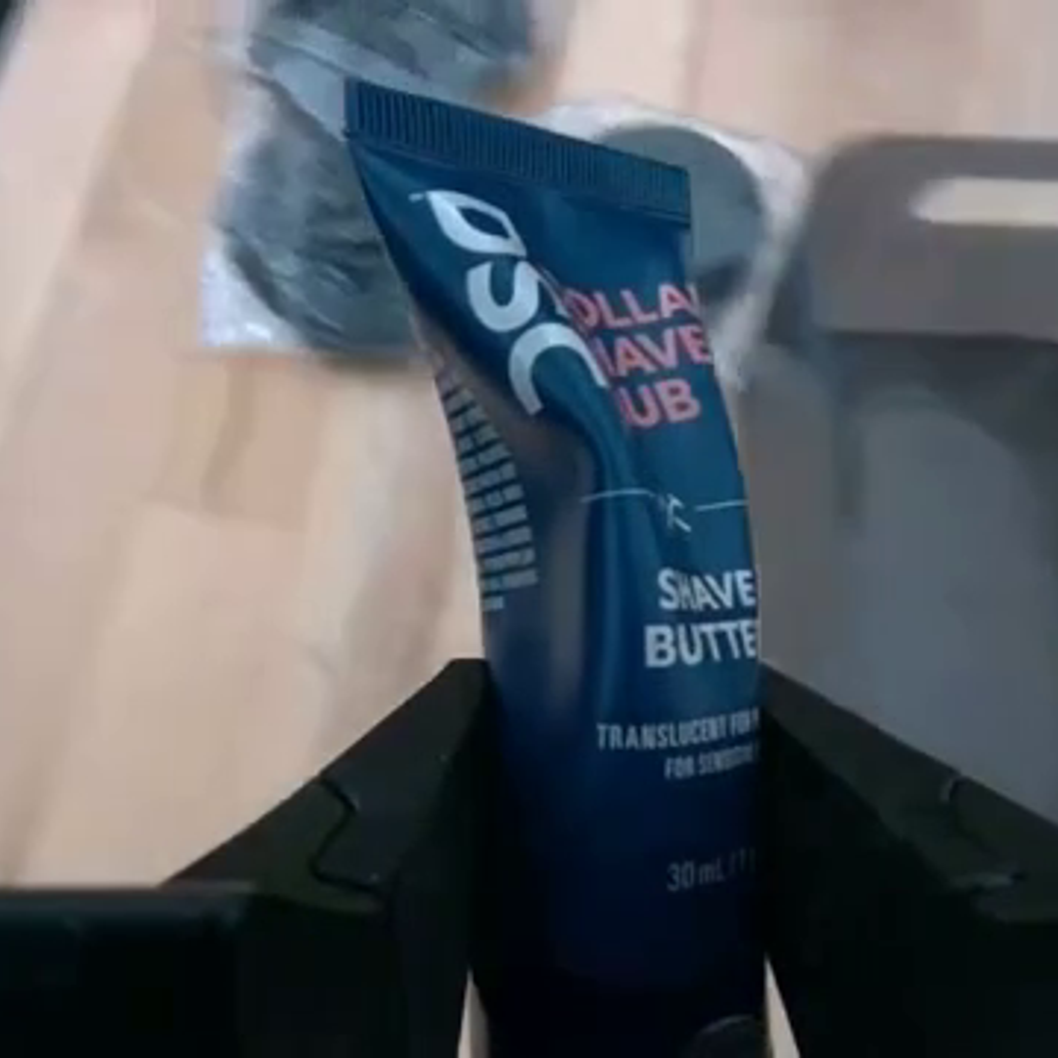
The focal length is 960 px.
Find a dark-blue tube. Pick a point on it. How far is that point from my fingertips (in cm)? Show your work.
Where the fingertips would meet: at (597, 700), depth ≈ 10.9 cm
Dark-blue tube: at (598, 559), depth ≈ 8.2 cm
Ahead = object depth − fingertip depth = 8.2 − 10.9 = -2.7 cm
Right of the fingertips ≈ -0.3 cm
Down from the fingertips ≈ -1.7 cm
Straight-line distance = √(ahead² + right² + down²) = √((-2.7)² + (-0.3)² + (-1.7)²) = 3.2 cm
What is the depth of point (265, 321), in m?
0.287
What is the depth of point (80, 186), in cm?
29.6
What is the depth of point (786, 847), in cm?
8.2
